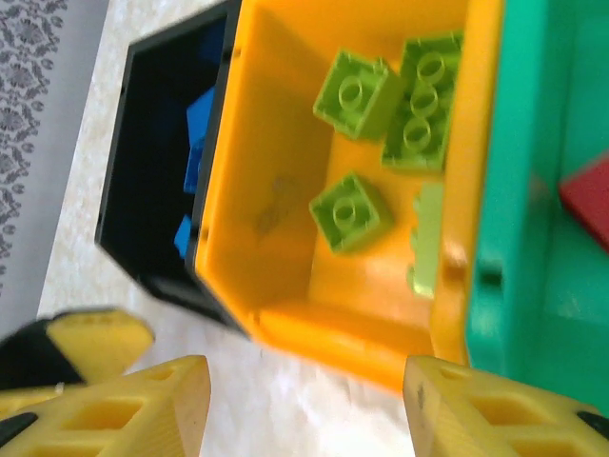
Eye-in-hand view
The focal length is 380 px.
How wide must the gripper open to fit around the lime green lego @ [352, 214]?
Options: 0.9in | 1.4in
1.4in
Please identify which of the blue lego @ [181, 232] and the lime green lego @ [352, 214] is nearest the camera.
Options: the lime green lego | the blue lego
the lime green lego
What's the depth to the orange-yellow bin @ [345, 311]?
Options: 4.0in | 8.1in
8.1in
